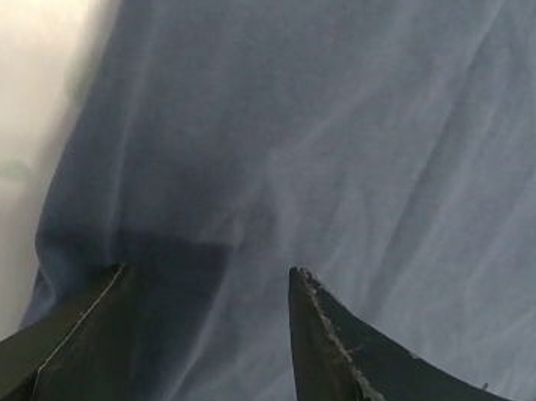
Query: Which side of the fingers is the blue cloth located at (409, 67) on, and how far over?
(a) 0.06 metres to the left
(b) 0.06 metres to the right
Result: b
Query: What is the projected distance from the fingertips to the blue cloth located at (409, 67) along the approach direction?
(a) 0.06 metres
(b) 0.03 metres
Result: a
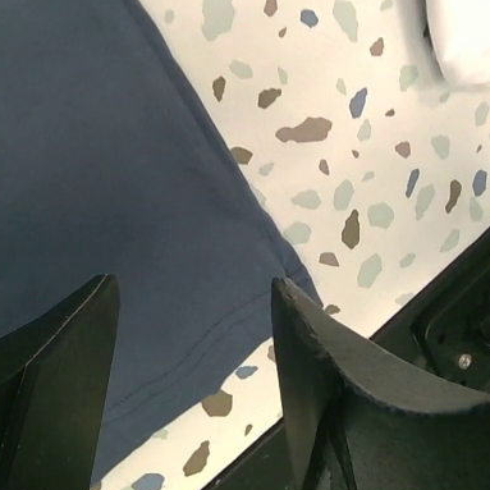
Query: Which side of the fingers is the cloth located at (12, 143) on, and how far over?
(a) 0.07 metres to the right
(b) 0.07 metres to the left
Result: b
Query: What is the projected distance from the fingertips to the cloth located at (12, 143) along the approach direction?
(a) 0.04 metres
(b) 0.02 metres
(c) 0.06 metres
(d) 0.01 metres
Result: c
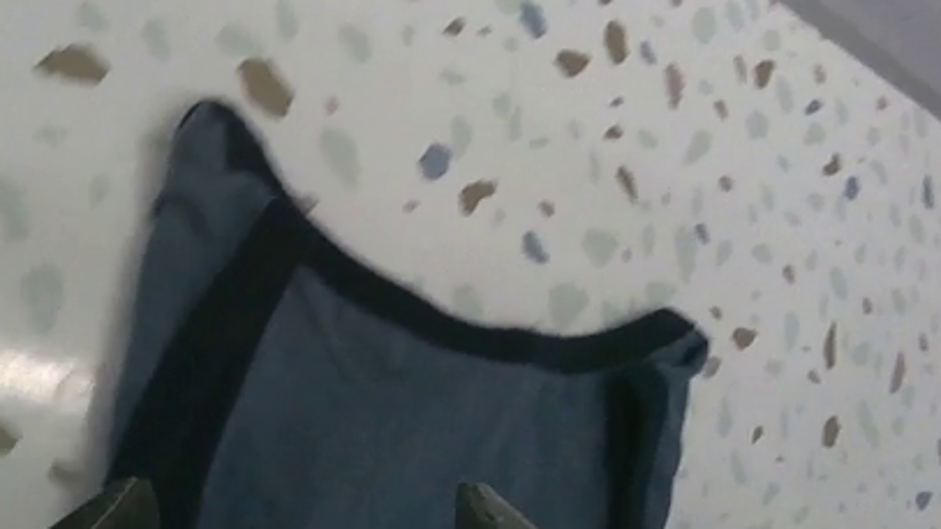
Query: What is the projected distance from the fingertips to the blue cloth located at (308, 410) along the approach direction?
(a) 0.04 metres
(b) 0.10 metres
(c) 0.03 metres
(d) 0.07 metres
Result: b
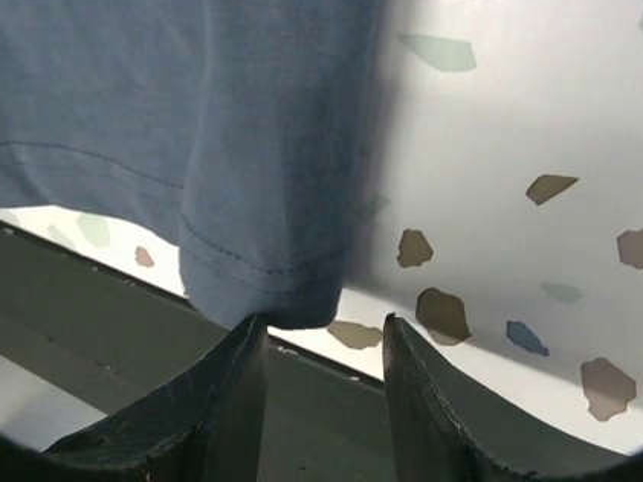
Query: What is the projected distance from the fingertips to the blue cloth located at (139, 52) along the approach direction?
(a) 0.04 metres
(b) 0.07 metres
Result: a
